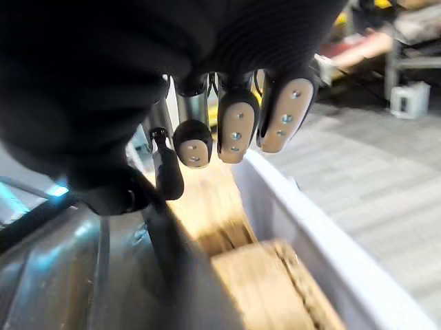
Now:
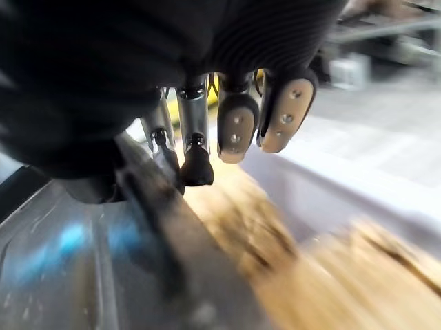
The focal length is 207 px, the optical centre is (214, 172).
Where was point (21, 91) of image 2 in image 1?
on the gripper
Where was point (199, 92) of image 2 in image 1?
on the gripper
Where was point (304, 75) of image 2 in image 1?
on the gripper
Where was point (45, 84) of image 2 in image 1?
on the gripper
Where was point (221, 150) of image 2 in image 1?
on the gripper
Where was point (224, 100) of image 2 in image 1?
on the gripper
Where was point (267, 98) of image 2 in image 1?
on the gripper
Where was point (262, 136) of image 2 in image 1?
on the gripper
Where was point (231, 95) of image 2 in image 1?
on the gripper
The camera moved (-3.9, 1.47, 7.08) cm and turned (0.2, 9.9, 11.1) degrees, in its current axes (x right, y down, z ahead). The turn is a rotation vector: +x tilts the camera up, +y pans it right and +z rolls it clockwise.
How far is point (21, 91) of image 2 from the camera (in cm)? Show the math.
Match in image 1: it moves with the camera, so can't triangulate
Depth by eye ≈ 5.2 cm
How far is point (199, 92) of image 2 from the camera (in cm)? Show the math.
Match in image 1: it moves with the camera, so can't triangulate
Depth by eye ≈ 9.7 cm
